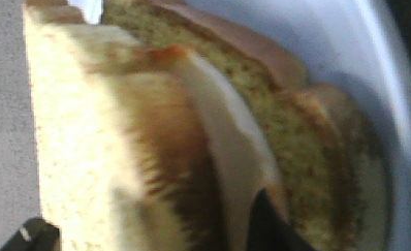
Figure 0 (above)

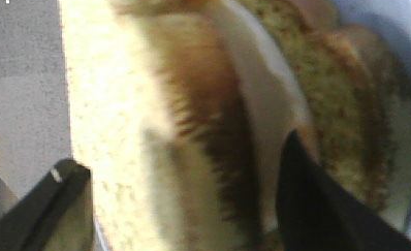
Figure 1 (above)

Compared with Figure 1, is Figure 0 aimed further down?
no
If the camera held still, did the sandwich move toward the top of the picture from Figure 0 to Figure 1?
yes
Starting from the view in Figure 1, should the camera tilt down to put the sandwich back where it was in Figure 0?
no
